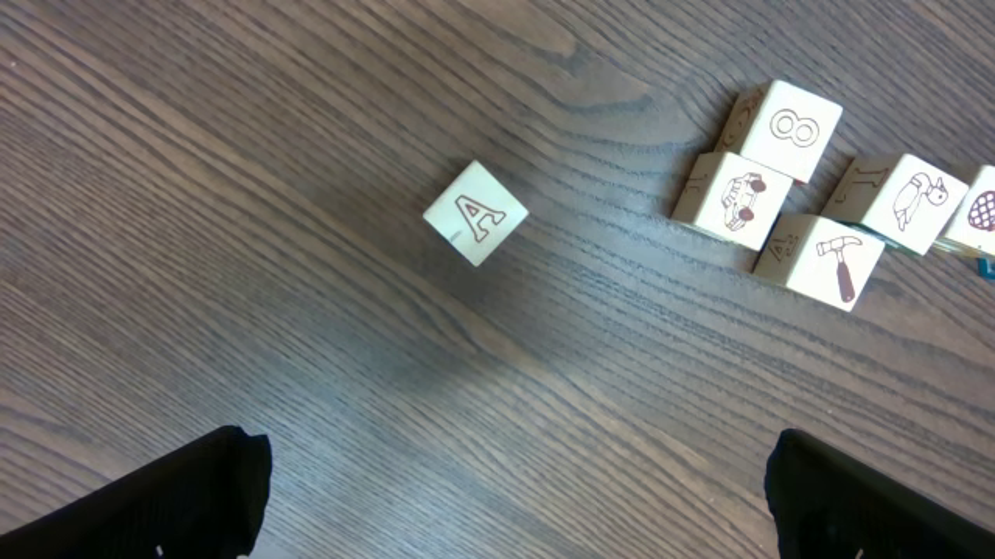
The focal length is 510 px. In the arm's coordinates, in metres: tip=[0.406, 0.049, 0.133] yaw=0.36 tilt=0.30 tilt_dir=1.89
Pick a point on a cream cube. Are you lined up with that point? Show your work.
Cream cube: at (474, 215)
Spot straight below the gripper: (493, 308)
Offset right in the image ≈ -0.007 m
Offset up in the image ≈ 0.043 m
Image right, in the arm's axes = (cos(yaw), sin(yaw)) = (cos(0.36), sin(0.36)) = (0.936, 0.352)
Image up, in the arm's axes = (-sin(yaw), cos(yaw)) = (-0.352, 0.936)
Move = offset right × image right + offset up × image up = -0.007 × (0.936, 0.352) + 0.043 × (-0.352, 0.936) = (-0.022, 0.038) m
New position = tip + move = (0.406, 0.049) + (-0.022, 0.038) = (0.384, 0.087) m
Distance to move = √((-0.022)² + 0.038²) = 0.044 m
Lined up (within 0.02 m)? 0.044 ≥ 0.02, so no
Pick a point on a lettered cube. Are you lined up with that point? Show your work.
Lettered cube: at (734, 194)
Spot straight below the gripper: (493, 308)
Offset right in the image ≈ 0.092 m
Offset up in the image ≈ 0.052 m
Image right, in the arm's axes = (cos(yaw), sin(yaw)) = (cos(0.36), sin(0.36)) = (0.936, 0.352)
Image up, in the arm's axes = (-sin(yaw), cos(yaw)) = (-0.352, 0.936)
Move = offset right × image right + offset up × image up = 0.092 × (0.936, 0.352) + 0.052 × (-0.352, 0.936) = (0.068, 0.081) m
New position = tip + move = (0.406, 0.049) + (0.068, 0.081) = (0.474, 0.130) m
Distance to move = √(0.068² + 0.081²) = 0.106 m
Lined up (within 0.02 m)? 0.106 ≥ 0.02, so no
